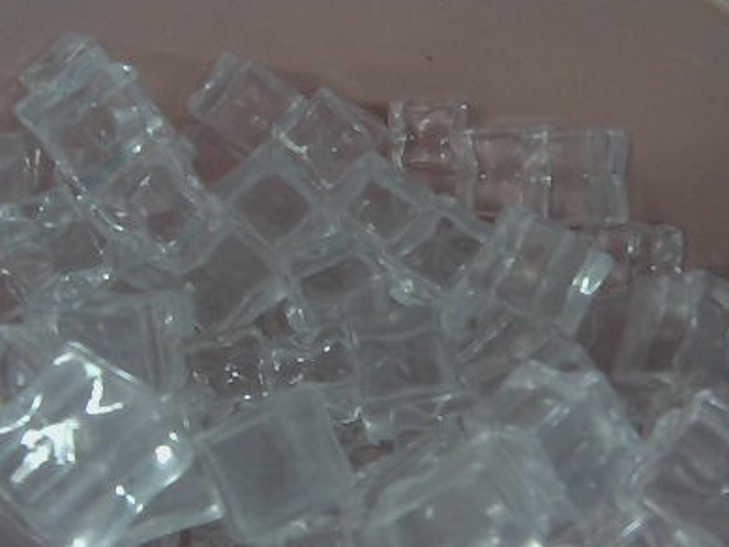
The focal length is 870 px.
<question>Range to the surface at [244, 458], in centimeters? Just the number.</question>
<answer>14.3</answer>
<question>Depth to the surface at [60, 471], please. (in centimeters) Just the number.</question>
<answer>13.0</answer>
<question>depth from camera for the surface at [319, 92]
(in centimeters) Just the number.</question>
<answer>22.3</answer>
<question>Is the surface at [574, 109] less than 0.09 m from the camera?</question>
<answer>no</answer>
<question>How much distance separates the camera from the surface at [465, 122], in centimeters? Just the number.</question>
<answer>23.1</answer>
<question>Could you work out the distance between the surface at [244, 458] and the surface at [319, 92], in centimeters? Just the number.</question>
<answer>11.1</answer>
